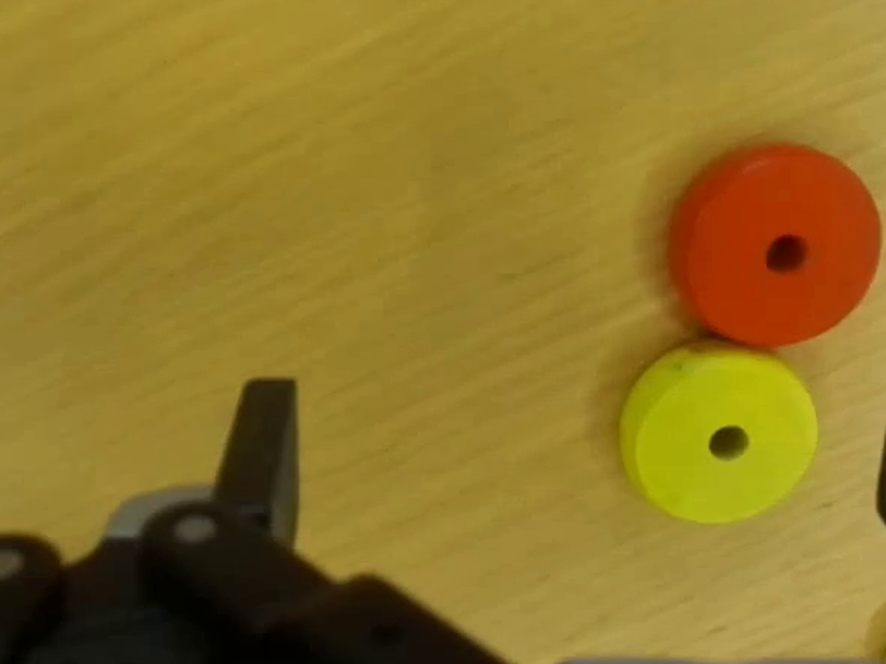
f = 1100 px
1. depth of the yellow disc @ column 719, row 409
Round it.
Around 20 cm.
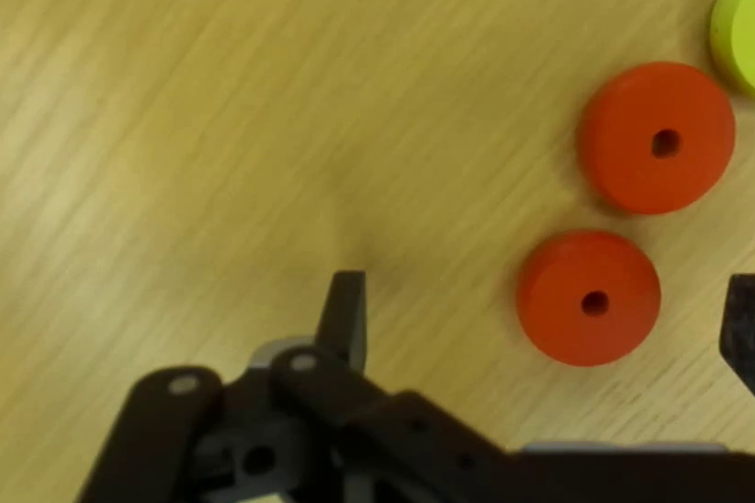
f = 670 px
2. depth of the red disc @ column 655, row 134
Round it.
Around 16 cm.
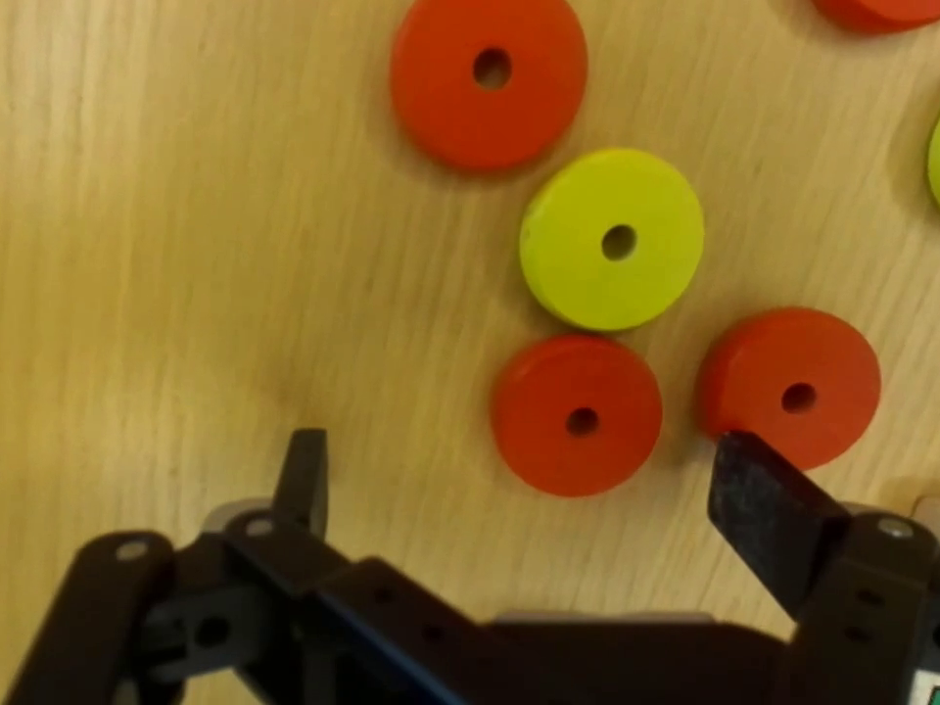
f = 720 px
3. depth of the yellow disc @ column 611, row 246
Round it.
Around 15 cm.
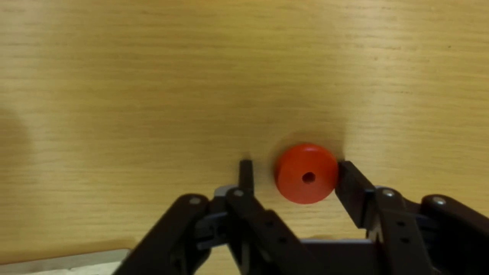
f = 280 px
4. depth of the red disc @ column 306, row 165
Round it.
Around 16 cm.
